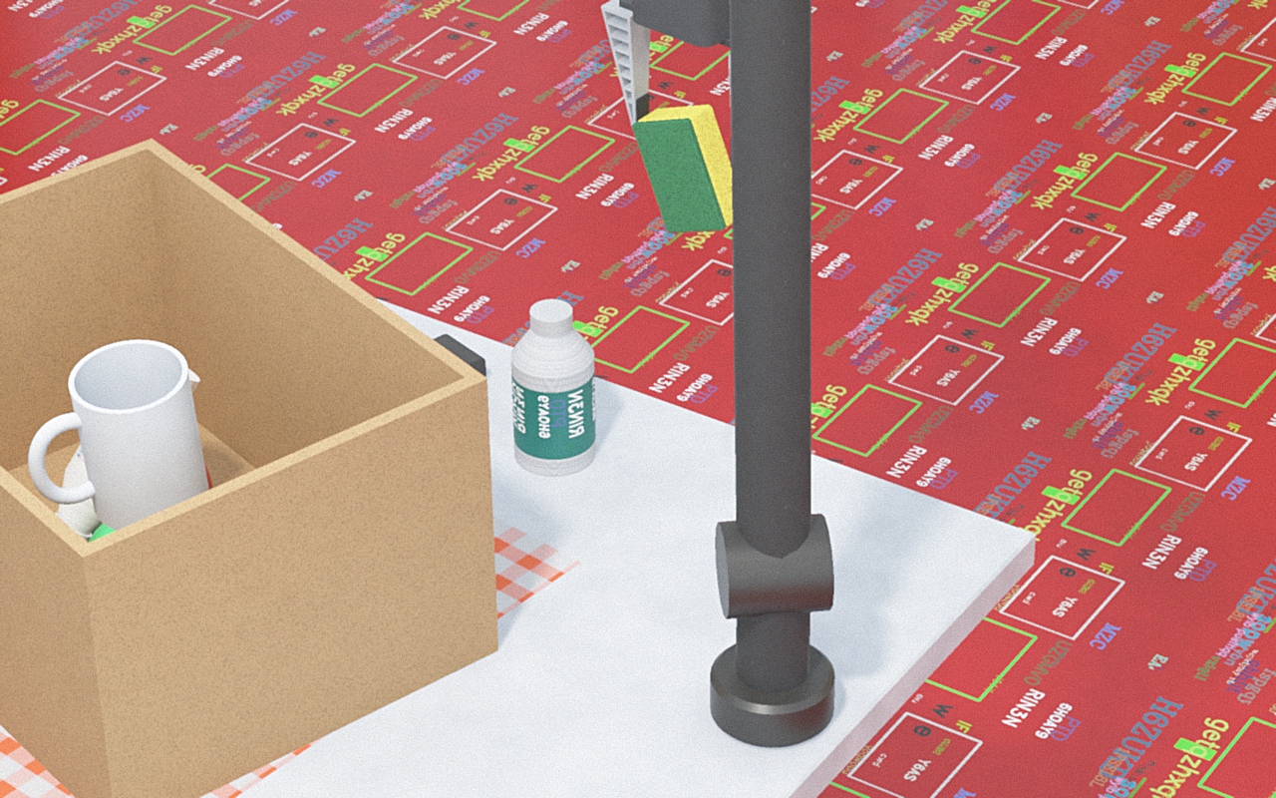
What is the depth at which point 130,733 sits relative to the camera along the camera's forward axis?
218.2 centimetres

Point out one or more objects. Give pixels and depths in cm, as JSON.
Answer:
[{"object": "sponge", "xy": [687, 168], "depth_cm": 251.1}]

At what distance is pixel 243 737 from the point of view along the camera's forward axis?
2.249m

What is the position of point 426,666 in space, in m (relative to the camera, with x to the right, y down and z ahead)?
(-0.140, 0.177, 2.330)

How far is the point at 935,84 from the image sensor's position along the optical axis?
428.8 cm

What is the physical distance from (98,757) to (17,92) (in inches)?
87.68

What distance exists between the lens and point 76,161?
4155 millimetres

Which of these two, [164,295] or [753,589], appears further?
[164,295]

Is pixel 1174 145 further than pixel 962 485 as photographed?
Yes

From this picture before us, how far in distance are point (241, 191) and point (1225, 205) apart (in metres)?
1.137

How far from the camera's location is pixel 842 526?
2484 mm

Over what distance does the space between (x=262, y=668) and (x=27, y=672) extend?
150mm

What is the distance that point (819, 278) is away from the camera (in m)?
3.921

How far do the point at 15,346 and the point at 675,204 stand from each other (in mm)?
481

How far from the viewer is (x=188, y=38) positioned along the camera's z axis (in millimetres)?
4405

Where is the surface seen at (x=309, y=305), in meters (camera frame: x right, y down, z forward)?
(-0.222, -0.063, 2.384)

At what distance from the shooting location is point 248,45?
4388 mm

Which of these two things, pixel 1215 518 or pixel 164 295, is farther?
pixel 1215 518
